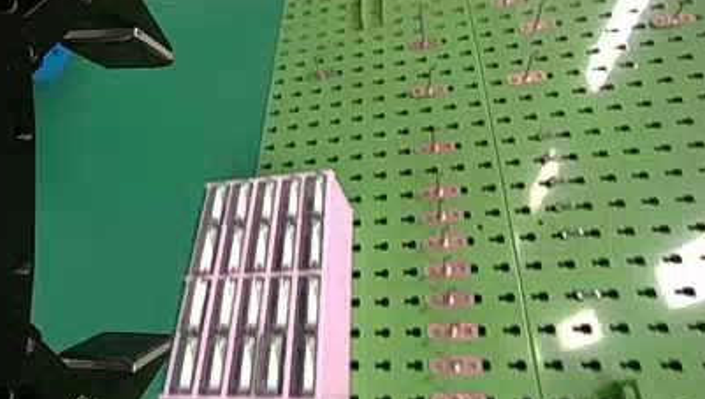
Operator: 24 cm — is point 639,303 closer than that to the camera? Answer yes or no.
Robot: no
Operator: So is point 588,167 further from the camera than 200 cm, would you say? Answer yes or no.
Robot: no
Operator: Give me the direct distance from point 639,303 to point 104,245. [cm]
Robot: 72.2 cm
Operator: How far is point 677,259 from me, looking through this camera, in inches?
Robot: 22.5 in
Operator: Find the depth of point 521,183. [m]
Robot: 0.682 m
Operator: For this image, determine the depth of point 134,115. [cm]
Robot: 48.9 cm
